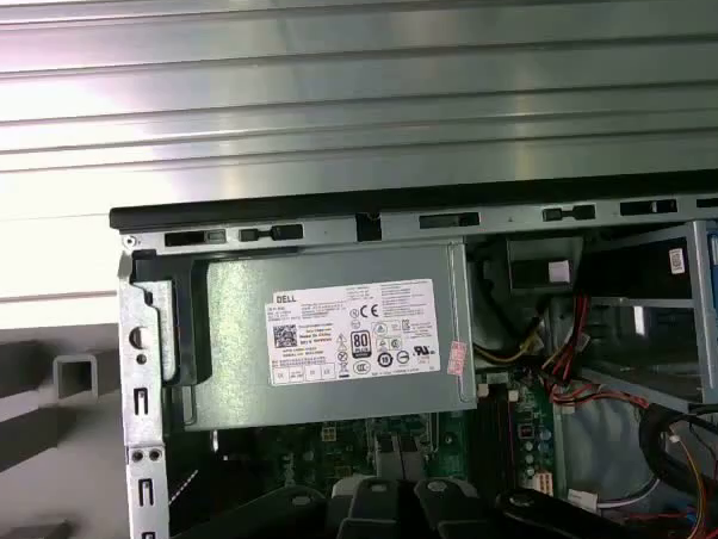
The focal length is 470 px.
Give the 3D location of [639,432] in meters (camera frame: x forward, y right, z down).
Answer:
(0.312, 0.190, 0.110)

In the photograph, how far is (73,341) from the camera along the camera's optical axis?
0.37 metres

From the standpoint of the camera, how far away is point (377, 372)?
0.707ft

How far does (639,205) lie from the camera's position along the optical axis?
213 millimetres

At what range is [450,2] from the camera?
39.2 cm

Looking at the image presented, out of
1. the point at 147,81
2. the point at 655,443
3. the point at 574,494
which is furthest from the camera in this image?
the point at 147,81

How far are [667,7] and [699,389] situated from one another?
0.34 meters

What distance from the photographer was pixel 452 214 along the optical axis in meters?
0.21

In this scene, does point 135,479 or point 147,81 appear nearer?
point 135,479

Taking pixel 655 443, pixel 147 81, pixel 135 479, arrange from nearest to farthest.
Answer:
1. pixel 135 479
2. pixel 655 443
3. pixel 147 81

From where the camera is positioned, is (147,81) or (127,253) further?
(147,81)

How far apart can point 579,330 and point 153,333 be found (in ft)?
0.86

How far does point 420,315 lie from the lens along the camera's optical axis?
0.22m

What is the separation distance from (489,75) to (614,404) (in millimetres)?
286

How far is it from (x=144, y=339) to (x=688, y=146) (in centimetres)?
43.3

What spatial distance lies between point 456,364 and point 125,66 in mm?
356

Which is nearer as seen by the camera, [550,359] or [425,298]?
[425,298]

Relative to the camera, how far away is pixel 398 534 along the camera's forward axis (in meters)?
0.09

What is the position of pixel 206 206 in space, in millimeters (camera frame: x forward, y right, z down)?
(207, -66, -27)

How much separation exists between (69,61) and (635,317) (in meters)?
0.50

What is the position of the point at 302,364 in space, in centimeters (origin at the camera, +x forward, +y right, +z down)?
(21.5, -2.6, 4.3)

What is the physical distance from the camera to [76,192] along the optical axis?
377mm

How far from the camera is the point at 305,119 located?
15.13 inches
